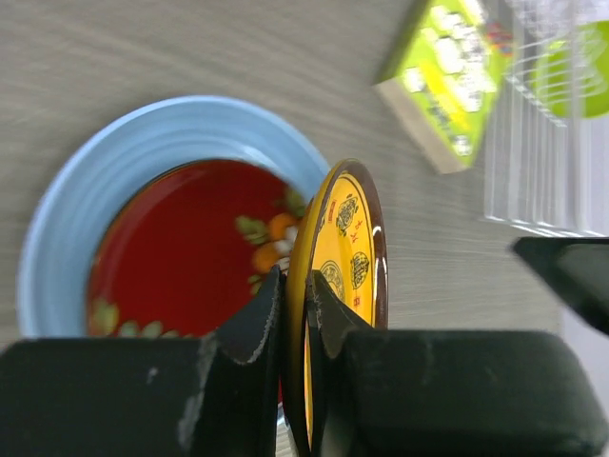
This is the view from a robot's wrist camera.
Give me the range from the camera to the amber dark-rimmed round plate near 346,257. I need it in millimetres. 207
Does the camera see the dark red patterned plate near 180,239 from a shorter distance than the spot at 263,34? yes
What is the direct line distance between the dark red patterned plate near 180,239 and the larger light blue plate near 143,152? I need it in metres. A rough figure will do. 0.05
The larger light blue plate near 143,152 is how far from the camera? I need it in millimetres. 192
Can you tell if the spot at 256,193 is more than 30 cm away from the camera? no
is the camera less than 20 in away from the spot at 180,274 yes
